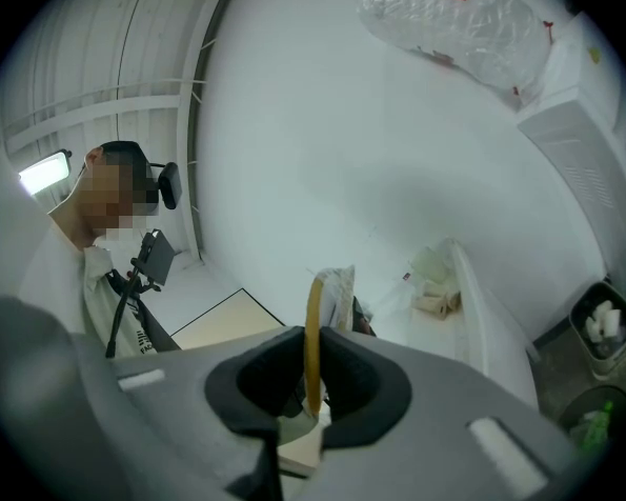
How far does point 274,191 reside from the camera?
75.5 centimetres

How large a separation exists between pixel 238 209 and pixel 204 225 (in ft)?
2.908

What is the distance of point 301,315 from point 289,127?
1105 millimetres

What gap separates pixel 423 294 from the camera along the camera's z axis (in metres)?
0.383

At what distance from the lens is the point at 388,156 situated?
419mm

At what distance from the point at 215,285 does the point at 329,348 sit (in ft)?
6.675

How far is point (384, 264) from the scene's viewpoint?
57.9 centimetres

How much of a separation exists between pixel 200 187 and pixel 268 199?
103.2 cm

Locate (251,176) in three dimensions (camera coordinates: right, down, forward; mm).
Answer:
(-338, -410, 801)

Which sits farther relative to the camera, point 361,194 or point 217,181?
point 217,181

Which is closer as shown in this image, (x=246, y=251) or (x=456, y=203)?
(x=456, y=203)

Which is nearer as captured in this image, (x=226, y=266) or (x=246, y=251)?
(x=246, y=251)

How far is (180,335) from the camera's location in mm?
1091

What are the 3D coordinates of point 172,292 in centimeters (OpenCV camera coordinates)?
(-167.2, 50.2, 150.2)

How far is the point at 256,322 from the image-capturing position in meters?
1.337

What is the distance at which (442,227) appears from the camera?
0.409 meters

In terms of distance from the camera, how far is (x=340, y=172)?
1.739 feet
